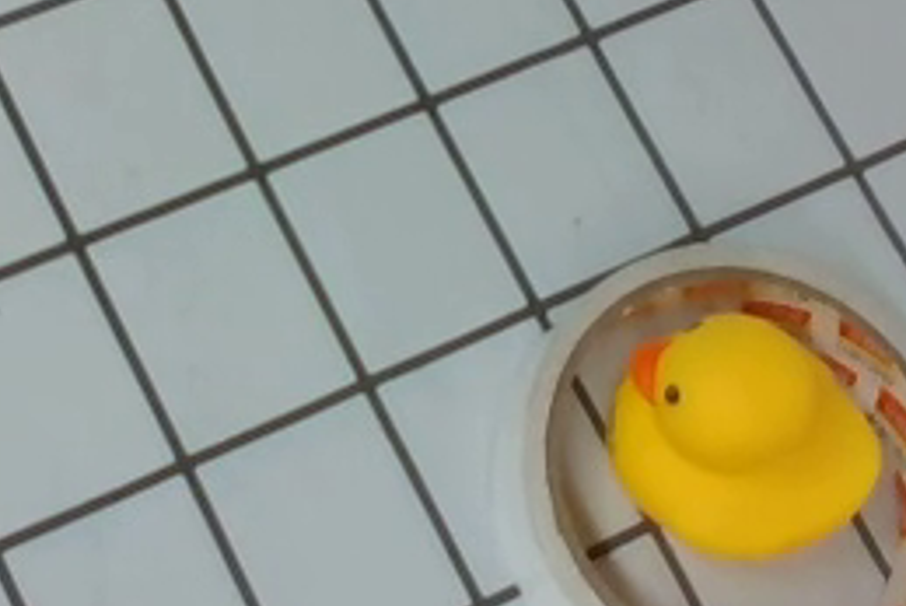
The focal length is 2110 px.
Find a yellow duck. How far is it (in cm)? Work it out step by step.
Location: (743, 446)
Edges: (663, 341), (810, 541)
Size in pixels = √((810 - 663)² + (541 - 341)²) = 248 px
Physical size ≈ 4.9 cm
Distance = focal length × physical size / size in pixels = 2110 × 4.9 / 248 = 41.7 cm
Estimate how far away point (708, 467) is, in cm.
39.5
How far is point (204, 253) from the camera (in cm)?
41.6
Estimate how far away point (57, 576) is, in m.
0.39
